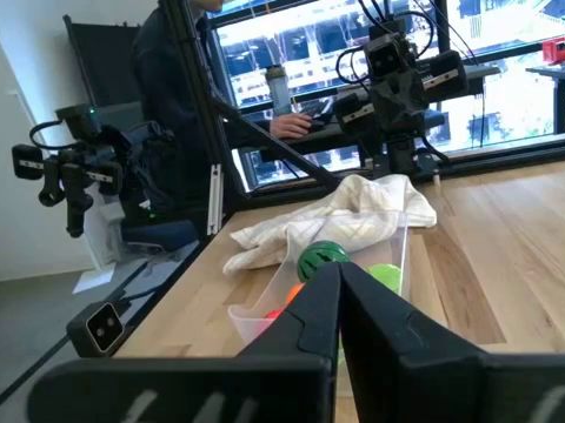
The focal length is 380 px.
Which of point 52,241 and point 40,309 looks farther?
point 52,241

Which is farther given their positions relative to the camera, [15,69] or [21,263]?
[21,263]

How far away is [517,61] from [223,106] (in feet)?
11.060

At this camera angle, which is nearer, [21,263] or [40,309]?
[40,309]

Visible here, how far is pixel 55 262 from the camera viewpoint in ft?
10.432

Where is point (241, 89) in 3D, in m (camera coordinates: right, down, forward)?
(-0.374, -1.138, 3.601)

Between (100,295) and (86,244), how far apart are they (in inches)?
23.65

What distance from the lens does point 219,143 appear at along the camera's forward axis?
759 millimetres

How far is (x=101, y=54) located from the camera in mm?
3060

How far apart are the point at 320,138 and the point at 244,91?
8.726 feet

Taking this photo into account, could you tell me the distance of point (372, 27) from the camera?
1.982 ft

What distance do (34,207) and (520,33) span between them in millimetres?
4198

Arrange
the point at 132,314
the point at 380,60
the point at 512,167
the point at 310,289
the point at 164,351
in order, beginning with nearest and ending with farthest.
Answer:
1. the point at 310,289
2. the point at 164,351
3. the point at 132,314
4. the point at 380,60
5. the point at 512,167

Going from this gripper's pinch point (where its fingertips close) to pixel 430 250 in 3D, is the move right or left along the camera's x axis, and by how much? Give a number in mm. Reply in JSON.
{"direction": "right", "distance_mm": 172}

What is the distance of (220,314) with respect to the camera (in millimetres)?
458

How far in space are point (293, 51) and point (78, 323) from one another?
3.378m

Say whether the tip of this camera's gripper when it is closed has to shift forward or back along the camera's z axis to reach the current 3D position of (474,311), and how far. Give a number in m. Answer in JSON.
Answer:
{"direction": "forward", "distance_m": 0.243}

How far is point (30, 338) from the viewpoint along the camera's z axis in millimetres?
2342

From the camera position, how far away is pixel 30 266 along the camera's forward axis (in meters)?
3.223

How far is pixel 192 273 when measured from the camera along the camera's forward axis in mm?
583

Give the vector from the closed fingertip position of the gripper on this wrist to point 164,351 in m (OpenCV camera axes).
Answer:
(-0.143, 0.132, 0.307)

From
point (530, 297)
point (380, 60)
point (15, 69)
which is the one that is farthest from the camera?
point (15, 69)

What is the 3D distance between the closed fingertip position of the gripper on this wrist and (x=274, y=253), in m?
0.419

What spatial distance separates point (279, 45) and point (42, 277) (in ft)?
9.245

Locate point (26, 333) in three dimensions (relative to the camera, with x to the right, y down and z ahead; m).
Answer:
(-1.570, 0.749, 2.413)

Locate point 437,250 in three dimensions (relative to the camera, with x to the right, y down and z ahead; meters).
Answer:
(0.197, 0.050, 0.473)

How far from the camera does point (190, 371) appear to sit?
0.035 metres
